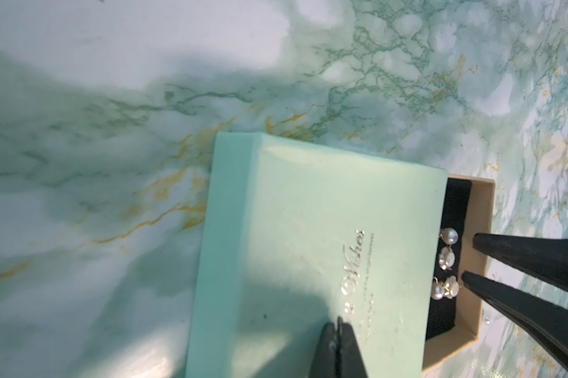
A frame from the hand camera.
(1) If I want the fingers aimed exactly at the mint jewelry box near [322, 228], how do I shift them without going forward, in mm? Just the number. Count right and up as positive.
Solution: (-1, 32)
(2) From the tips of the fingers, how far forward along the approach axis is the mint jewelry box near [322, 228], in mm? Just the number.
Solution: 14
